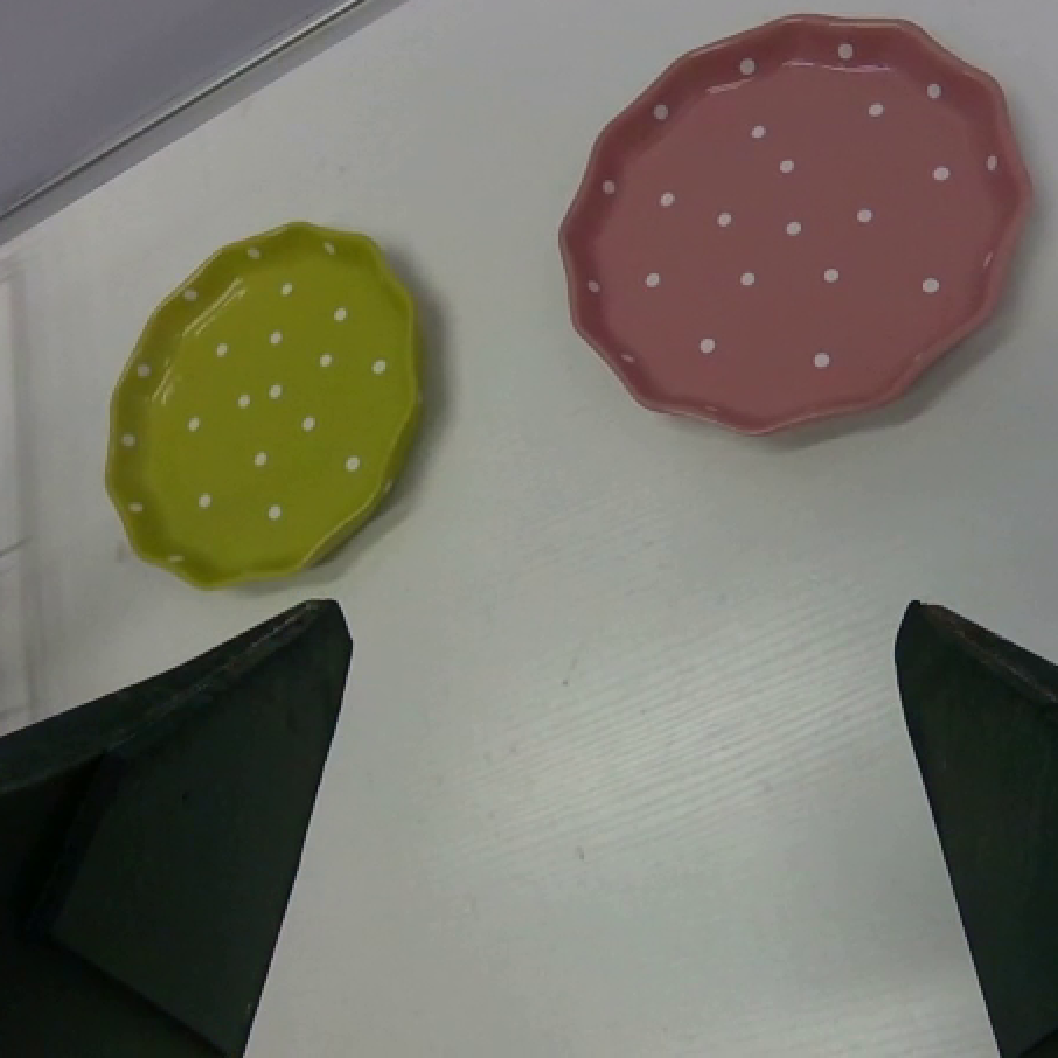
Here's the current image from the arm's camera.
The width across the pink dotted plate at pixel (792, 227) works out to 19.1 centimeters.
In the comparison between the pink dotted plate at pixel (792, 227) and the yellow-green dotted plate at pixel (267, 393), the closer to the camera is the pink dotted plate.
